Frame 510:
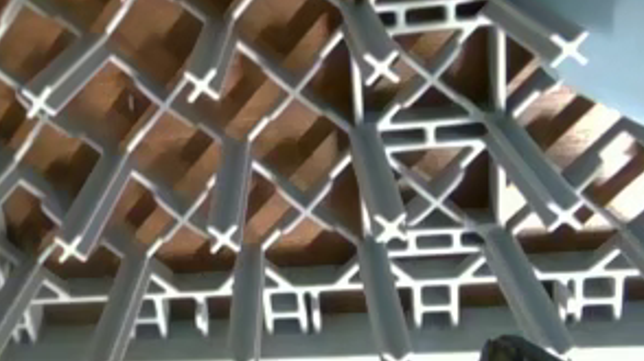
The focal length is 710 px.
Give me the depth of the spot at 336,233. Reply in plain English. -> The distance between the lens and the spot at 336,233 is 33.7 cm.
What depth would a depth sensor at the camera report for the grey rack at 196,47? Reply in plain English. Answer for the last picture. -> The distance between the camera and the grey rack at 196,47 comes out to 28.2 cm.
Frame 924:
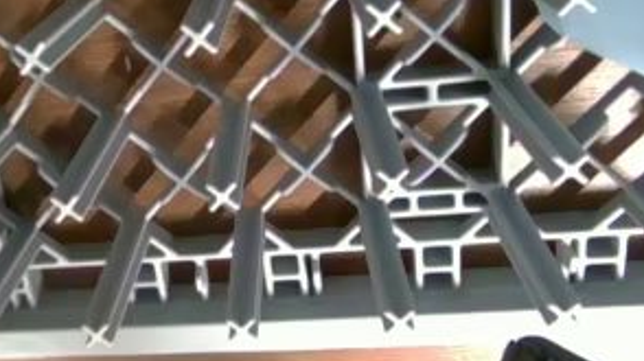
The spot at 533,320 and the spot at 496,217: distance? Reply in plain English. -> Measured point to point, the spot at 533,320 and the spot at 496,217 are 5.6 cm apart.
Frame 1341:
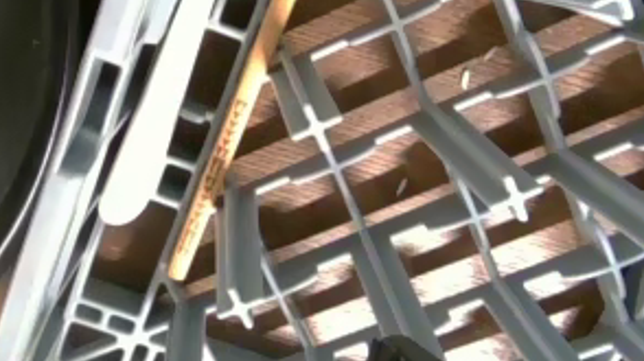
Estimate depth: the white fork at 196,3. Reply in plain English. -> Measured from the camera, the white fork at 196,3 is 22.9 cm away.
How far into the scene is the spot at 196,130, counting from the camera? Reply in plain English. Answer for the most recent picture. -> Seen from the camera, the spot at 196,130 lies at a depth of 25.9 cm.
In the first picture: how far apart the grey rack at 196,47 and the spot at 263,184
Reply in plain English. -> Straight-line distance, the grey rack at 196,47 to the spot at 263,184: 7.5 cm.
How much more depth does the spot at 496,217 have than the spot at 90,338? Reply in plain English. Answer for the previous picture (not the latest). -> Along the depth axis, the spot at 496,217 lies beyond the spot at 90,338 by 6.0 cm.
